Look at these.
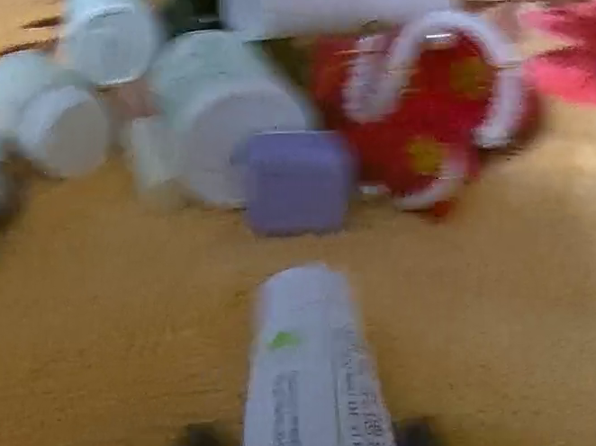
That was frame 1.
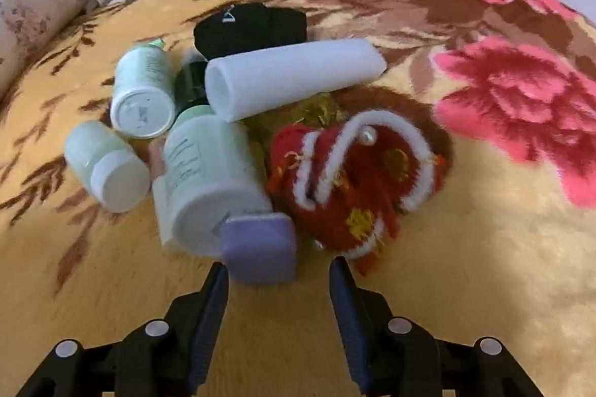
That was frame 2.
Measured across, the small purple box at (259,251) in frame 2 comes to 0.032 meters.
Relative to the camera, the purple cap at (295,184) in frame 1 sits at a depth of 0.167 meters.
